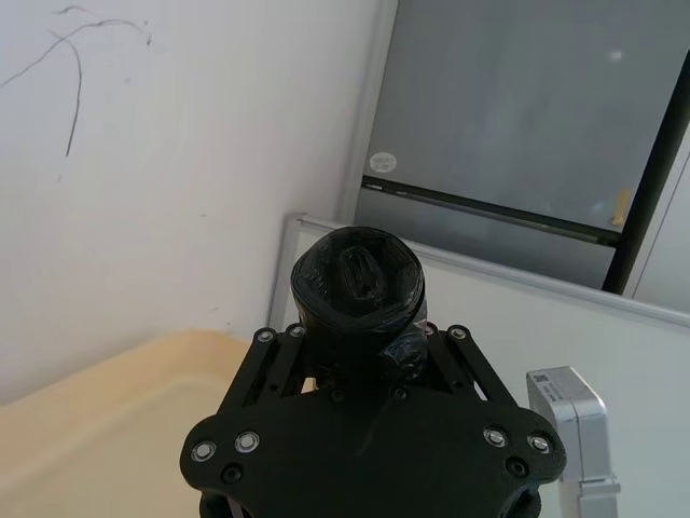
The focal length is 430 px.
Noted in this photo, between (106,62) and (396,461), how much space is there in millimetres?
481

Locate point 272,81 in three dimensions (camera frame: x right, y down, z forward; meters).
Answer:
(-0.115, -0.288, 0.681)

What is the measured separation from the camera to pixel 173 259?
0.610m

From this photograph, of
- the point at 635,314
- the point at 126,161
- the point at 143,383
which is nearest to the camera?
the point at 126,161

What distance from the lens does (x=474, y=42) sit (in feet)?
3.221

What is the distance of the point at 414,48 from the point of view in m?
1.016

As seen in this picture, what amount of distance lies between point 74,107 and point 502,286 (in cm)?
72.0

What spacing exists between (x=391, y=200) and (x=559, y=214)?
1.347ft

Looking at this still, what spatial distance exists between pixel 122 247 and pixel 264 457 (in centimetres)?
49.3

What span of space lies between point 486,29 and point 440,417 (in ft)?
3.524

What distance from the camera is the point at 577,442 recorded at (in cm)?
18.8

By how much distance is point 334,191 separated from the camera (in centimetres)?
107.0

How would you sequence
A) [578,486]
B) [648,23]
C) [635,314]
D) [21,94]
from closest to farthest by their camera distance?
[578,486] → [21,94] → [635,314] → [648,23]

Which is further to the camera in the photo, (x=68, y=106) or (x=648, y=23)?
(x=648, y=23)

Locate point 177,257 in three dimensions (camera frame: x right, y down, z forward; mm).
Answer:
(-241, -5, 615)

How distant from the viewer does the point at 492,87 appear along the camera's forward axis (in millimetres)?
995

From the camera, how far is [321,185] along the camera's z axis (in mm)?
982

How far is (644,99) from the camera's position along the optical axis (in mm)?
925

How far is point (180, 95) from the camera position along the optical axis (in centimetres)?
52.4

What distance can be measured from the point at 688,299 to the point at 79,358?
3.836 feet

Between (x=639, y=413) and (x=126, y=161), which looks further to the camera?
(x=639, y=413)

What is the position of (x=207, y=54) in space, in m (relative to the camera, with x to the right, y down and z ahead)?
(-0.174, -0.264, 0.541)

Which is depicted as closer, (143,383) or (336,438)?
(336,438)
